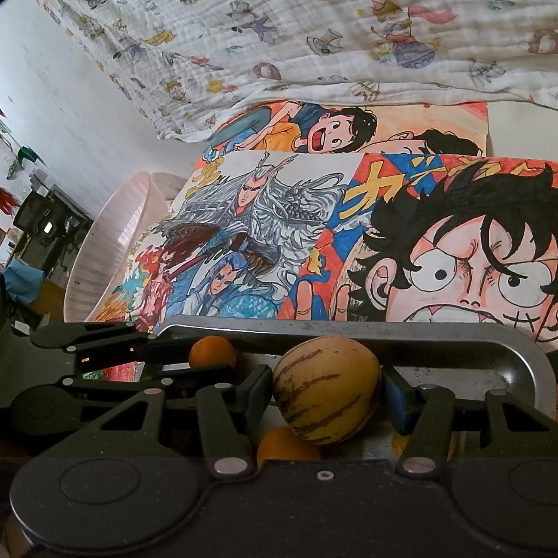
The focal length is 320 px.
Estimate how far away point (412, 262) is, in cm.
20.0
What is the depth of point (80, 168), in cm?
121.9
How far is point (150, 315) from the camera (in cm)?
29.4
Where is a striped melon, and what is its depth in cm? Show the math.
Location: (327, 378)
Opposite edges: (280, 410), (379, 365)
Apparent size = √((379 - 280)² + (410 - 365)²) = 109 px
Real size ≈ 4.3 cm
Depth = focal length · real size / apparent size = 320 · 4.3 / 109 = 12.6 cm
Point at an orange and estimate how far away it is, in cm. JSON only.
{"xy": [210, 351], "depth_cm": 20.4}
